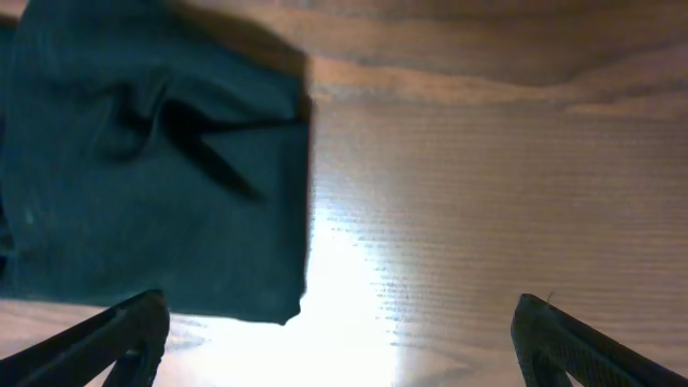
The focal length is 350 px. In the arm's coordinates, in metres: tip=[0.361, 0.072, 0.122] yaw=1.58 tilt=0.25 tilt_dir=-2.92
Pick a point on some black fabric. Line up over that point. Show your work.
Black fabric: at (154, 172)
Spot straight below the gripper: (352, 206)
Offset right in the image ≈ -0.113 m
Offset up in the image ≈ 0.025 m
Image right, in the arm's axes = (cos(yaw), sin(yaw)) = (cos(1.58), sin(1.58)) = (-0.009, 1.000)
Image up, in the arm's axes = (-sin(yaw), cos(yaw)) = (-1.000, -0.009)
Move = offset right × image right + offset up × image up = -0.113 × (-0.009, 1.000) + 0.025 × (-1.000, -0.009) = (-0.024, -0.113) m
Goal = tip + move = (0.361, 0.072) + (-0.024, -0.113) = (0.337, -0.041) m
Distance to move = √((-0.024)² + (-0.113)²) = 0.116 m
Lined up before the move (within 0.02 m)? 0.116 ≥ 0.02, so no
